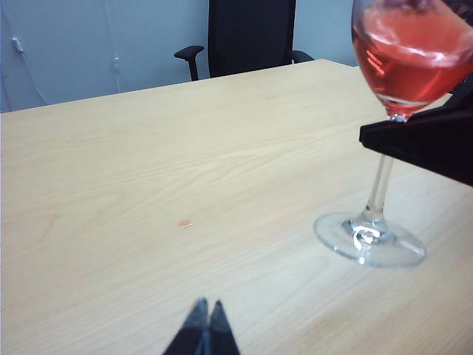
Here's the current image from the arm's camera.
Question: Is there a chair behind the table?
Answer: Yes, there is a dark chair behind the table.

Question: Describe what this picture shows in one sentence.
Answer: A black gripper is at the stem of a wine glass holding red liquid on a pale wooden table, with a dark chair in the background.

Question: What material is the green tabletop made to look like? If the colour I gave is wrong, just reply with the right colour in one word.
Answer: Beige

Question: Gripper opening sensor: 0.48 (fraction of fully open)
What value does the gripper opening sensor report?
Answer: The gripper opening sensor reports 0.48 of fully open.

Question: I need to know whether the goblet at [409, 65] is less than 10 cm from the hand's fingertips. Write 1 for yes and 0 for no.
Answer: 0

